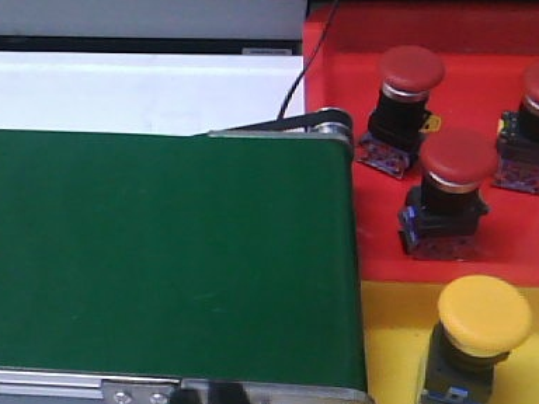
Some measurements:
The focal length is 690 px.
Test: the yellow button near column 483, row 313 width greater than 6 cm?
no
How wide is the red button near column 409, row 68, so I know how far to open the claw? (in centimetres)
The red button near column 409, row 68: about 3.6 cm.
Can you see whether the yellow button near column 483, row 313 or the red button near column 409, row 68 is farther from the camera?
The red button, I'd say.
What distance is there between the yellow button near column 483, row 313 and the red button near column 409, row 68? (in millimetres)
Approximately 168 mm.
